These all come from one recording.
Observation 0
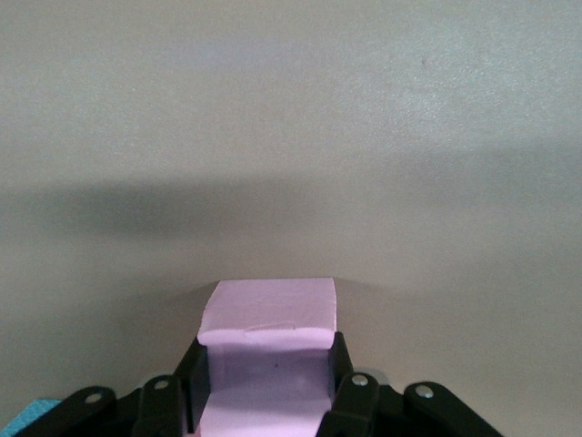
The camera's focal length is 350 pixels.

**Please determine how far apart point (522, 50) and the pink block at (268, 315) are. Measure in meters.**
0.174 meters.

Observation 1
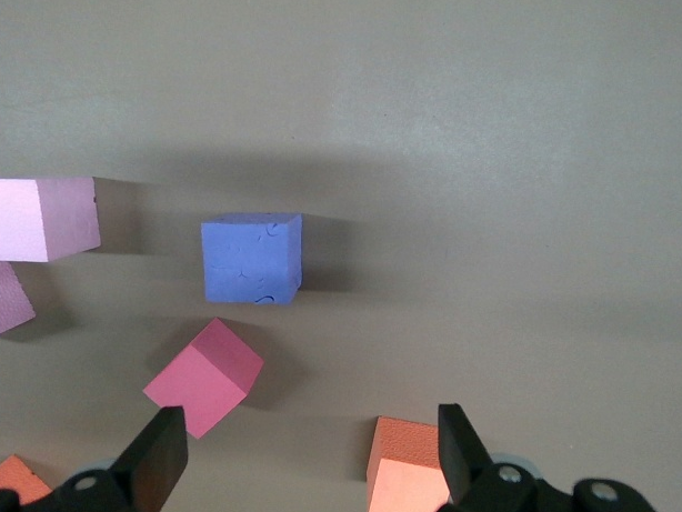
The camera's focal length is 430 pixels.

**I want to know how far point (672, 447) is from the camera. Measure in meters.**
0.383 meters.

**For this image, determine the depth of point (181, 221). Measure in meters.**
0.362 meters.

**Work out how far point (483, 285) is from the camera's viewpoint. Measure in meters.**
0.360 meters.

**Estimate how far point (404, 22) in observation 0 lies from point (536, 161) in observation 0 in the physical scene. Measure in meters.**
0.097 meters.

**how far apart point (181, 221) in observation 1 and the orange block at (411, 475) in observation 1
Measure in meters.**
0.278 meters.

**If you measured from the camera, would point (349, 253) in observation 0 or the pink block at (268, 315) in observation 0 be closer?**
The pink block at (268, 315) in observation 0.

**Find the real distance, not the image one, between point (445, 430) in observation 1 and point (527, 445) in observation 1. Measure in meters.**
0.312 meters.

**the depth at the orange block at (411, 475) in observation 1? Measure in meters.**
0.336 meters.

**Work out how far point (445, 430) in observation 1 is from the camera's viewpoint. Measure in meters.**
0.137 meters.

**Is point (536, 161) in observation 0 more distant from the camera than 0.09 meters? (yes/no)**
Yes.

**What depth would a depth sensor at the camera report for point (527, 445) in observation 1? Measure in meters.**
0.391 meters.

